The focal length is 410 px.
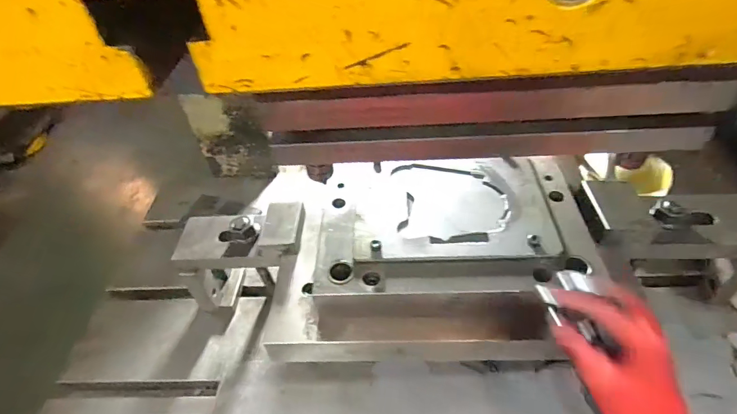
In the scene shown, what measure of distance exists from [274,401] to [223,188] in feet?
1.658

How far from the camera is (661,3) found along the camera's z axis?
144 mm

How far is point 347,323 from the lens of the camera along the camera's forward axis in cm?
47.8

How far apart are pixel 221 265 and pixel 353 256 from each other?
0.212 metres

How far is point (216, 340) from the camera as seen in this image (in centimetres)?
63.6

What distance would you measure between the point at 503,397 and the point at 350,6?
1.610 feet

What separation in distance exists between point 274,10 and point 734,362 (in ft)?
2.267

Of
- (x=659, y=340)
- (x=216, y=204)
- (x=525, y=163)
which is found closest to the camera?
(x=659, y=340)

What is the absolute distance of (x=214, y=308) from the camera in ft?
2.138

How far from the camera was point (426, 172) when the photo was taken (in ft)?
1.870

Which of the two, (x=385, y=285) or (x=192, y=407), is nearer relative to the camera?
(x=385, y=285)

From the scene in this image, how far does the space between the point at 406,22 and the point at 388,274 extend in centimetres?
34.3

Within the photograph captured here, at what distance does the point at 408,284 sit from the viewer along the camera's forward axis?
1.496 ft

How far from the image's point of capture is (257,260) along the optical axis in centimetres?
56.7

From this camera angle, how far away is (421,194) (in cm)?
54.0

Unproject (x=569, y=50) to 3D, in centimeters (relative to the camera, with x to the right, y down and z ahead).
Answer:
(7.6, -5.9, 15.6)

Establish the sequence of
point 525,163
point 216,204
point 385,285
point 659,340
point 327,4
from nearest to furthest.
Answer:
point 327,4 < point 659,340 < point 385,285 < point 525,163 < point 216,204

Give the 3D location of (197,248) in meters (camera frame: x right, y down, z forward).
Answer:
(-0.236, 0.058, 0.572)

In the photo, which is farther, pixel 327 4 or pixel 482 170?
pixel 482 170

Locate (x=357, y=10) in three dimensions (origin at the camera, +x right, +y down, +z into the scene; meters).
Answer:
(-0.004, -0.069, 0.146)

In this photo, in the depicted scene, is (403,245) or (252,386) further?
(252,386)

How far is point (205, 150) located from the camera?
0.855m

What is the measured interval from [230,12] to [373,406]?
0.505 metres
